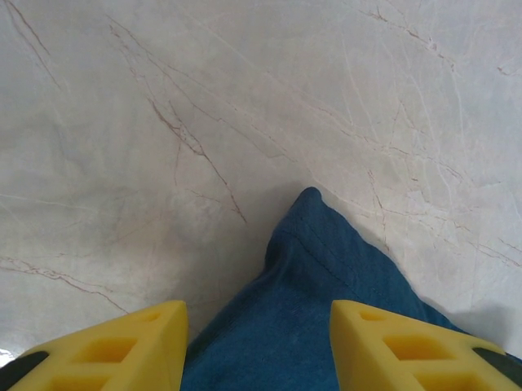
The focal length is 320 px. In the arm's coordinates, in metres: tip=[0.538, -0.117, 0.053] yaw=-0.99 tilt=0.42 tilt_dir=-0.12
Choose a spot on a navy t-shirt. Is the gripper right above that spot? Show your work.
Navy t-shirt: at (310, 269)
Going straight down, the gripper lands at: (247, 297)
Offset right in the image ≈ 0.022 m
Offset up in the image ≈ 0.007 m
Image right, in the arm's axes = (cos(yaw), sin(yaw)) = (cos(-0.99), sin(-0.99)) = (0.549, -0.836)
Image up, in the arm's axes = (-sin(yaw), cos(yaw)) = (0.836, 0.549)
Move = offset right * image right + offset up * image up = 0.022 * (0.549, -0.836) + 0.007 * (0.836, 0.549) = (0.018, -0.015) m
Target = tip + move = (0.538, -0.117) + (0.018, -0.015) = (0.556, -0.132) m
Length of the move = sqrt(0.018^2 + (-0.015)^2) = 0.023 m
Lined up (within 0.02 m)? 0.023 >= 0.02, so no
